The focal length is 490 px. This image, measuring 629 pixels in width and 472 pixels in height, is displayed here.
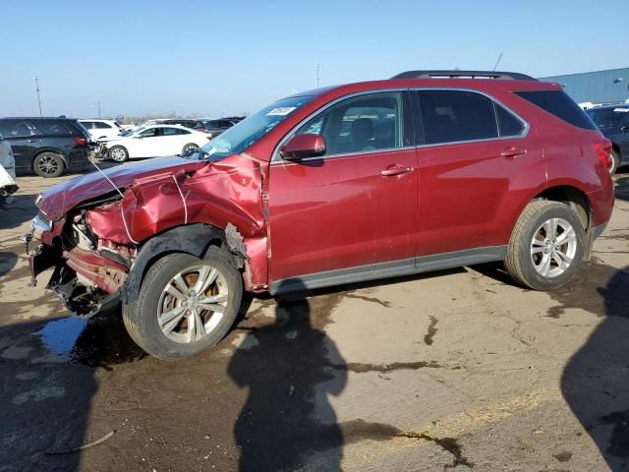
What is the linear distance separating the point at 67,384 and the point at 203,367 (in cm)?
91

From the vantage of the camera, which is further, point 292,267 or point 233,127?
point 233,127

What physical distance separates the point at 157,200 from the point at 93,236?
2.43ft

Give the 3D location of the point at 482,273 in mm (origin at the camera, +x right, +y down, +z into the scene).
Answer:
(1837, 415, 5379)

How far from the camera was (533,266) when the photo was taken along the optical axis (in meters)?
4.64

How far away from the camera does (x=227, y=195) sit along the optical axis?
3.69 meters

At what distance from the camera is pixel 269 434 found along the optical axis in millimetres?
2779

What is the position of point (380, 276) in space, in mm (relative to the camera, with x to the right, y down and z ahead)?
(568, 349, 4203)

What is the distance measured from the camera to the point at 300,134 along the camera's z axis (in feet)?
12.3

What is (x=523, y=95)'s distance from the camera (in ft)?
15.3

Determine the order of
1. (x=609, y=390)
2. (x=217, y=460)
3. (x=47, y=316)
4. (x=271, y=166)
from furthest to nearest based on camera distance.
(x=47, y=316), (x=271, y=166), (x=609, y=390), (x=217, y=460)

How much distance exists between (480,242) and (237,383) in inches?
99.5

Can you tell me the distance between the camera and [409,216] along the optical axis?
4.11m

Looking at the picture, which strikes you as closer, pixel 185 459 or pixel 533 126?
pixel 185 459

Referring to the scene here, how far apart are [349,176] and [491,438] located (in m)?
2.09

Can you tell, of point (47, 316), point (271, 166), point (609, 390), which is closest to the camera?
point (609, 390)

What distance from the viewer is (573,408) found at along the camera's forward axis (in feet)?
9.68

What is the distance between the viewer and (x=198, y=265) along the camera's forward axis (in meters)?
3.59

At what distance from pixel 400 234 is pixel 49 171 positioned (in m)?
14.4

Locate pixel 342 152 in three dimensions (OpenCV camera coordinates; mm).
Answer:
(225, -667, 3939)

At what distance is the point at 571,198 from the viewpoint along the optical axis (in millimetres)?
4898

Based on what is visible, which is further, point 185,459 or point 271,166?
point 271,166

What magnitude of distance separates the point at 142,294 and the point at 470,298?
3.00m
